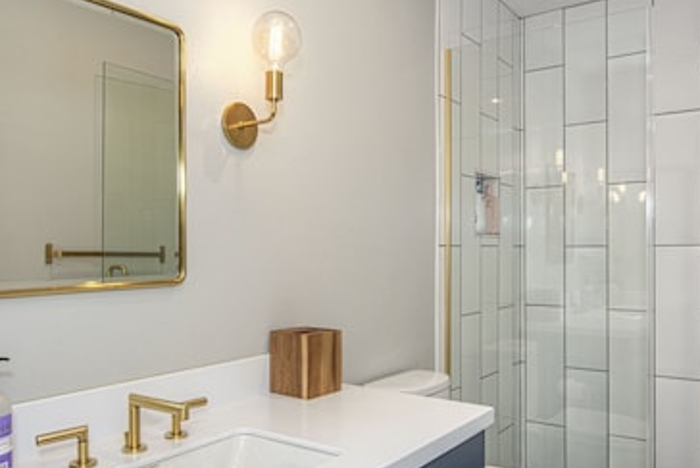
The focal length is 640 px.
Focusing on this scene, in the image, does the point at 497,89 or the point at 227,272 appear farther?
the point at 497,89

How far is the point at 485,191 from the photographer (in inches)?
104

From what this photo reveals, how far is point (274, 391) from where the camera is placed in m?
1.66

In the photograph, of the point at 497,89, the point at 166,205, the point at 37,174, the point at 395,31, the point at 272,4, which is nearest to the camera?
the point at 37,174

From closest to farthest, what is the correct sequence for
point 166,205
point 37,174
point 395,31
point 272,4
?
1. point 37,174
2. point 166,205
3. point 272,4
4. point 395,31

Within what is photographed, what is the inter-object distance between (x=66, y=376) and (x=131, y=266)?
256 mm

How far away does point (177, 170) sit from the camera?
1.45m

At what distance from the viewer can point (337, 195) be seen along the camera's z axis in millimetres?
1960

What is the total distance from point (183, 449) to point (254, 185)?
687 millimetres

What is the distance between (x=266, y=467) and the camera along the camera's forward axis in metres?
1.31

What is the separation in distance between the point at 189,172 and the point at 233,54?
1.11 feet

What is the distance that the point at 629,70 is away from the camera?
2331mm

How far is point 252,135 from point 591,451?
179 cm

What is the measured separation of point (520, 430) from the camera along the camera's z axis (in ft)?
8.87

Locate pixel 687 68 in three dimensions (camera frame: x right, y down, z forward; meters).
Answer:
(1.51, -0.74, 2.86)

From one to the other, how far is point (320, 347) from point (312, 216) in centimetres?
41

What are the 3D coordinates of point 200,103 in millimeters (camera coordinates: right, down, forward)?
(-353, -309, 1522)

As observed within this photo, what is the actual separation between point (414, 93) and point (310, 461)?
1503 millimetres

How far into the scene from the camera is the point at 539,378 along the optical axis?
2621 mm

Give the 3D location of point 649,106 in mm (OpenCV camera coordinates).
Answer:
(1060, -449, 2267)

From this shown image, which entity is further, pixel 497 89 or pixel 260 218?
pixel 497 89

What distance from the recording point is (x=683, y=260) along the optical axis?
286 centimetres
